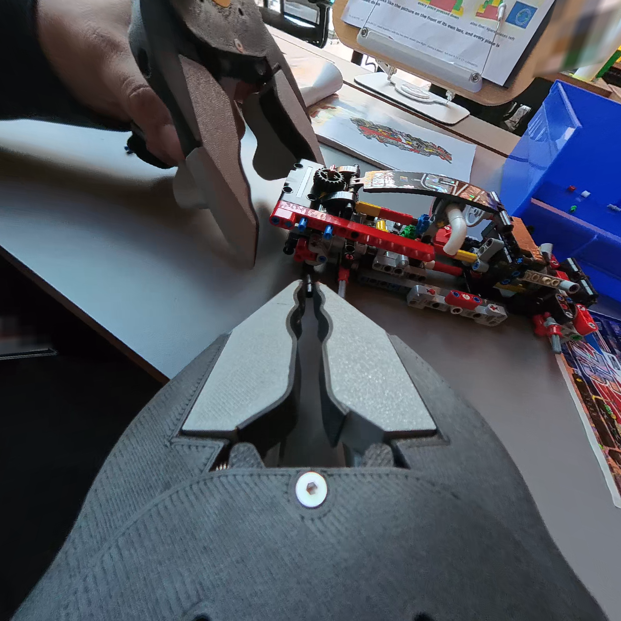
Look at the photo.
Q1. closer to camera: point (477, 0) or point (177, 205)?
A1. point (177, 205)

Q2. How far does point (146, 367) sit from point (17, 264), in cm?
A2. 10.6

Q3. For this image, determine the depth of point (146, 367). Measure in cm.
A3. 13.7

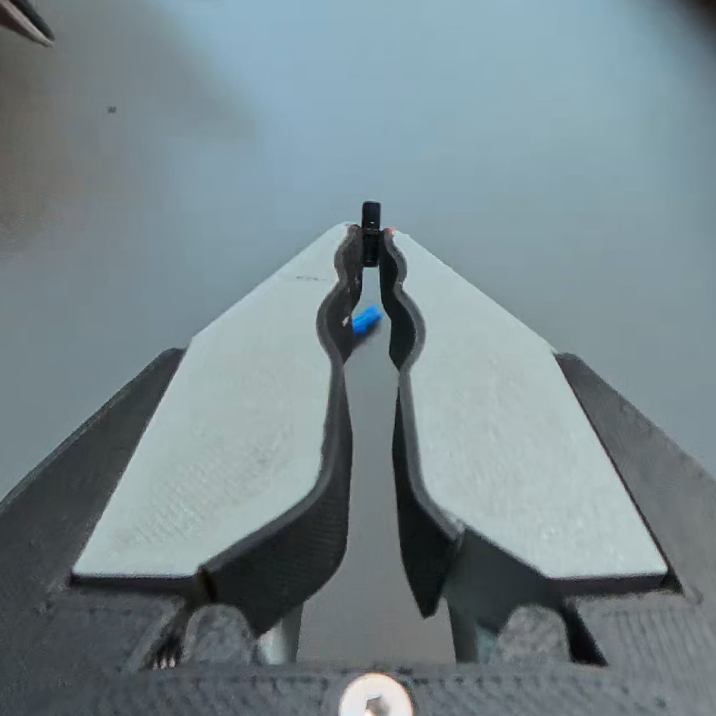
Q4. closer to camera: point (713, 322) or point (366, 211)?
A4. point (366, 211)

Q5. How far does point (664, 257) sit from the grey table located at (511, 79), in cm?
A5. 7.7

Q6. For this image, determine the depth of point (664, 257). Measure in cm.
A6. 18.2

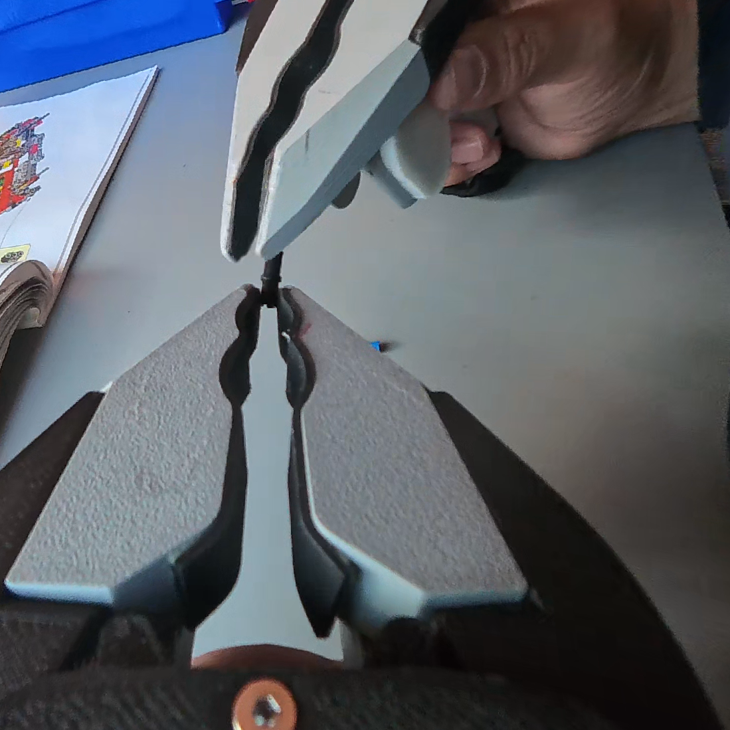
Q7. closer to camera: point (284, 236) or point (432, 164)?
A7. point (284, 236)

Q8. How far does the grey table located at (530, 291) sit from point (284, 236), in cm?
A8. 11.6

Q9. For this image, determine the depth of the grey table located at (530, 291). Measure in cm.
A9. 22.0

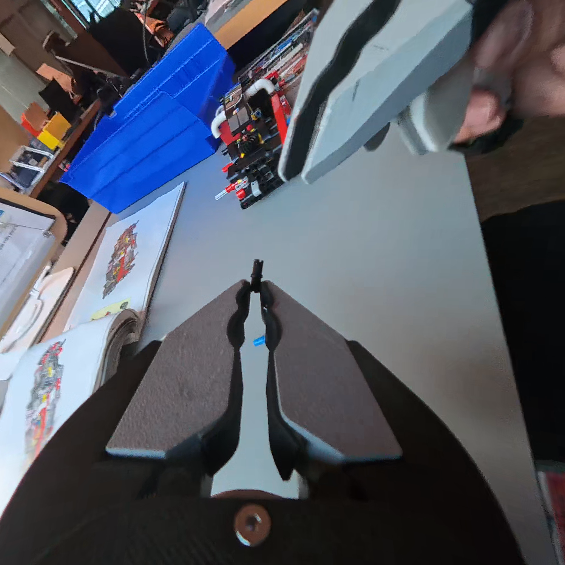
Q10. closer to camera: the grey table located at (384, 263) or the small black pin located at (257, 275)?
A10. small black pin

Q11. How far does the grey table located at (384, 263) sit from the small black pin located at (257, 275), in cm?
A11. 10.3

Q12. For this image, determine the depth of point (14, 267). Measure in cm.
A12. 44.1

